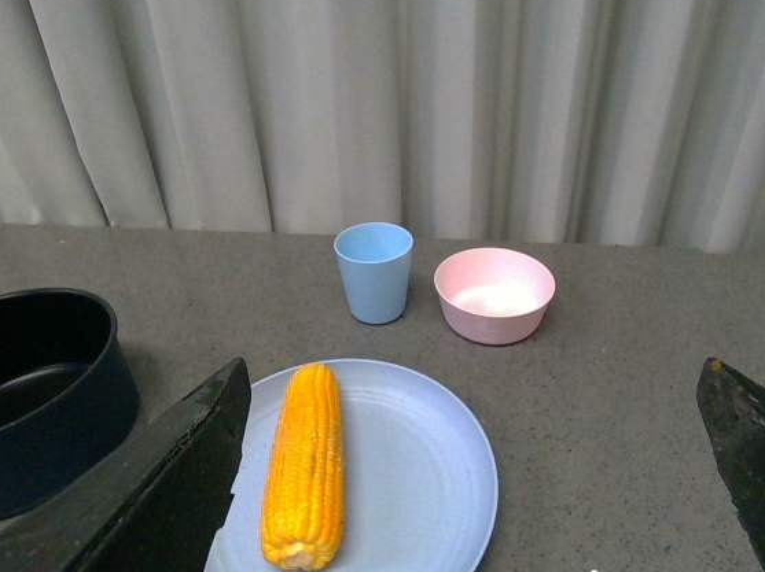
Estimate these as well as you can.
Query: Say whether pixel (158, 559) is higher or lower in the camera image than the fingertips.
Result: lower
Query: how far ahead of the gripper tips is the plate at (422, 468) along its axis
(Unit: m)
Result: 0.194 metres
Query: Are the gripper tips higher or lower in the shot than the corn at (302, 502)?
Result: higher
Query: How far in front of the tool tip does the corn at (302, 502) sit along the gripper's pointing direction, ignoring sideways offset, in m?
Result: 0.136 metres
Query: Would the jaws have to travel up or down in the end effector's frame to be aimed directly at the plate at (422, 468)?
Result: down
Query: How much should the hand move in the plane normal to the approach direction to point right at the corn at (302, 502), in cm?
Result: 7.9 centimetres left; 23.3 centimetres down
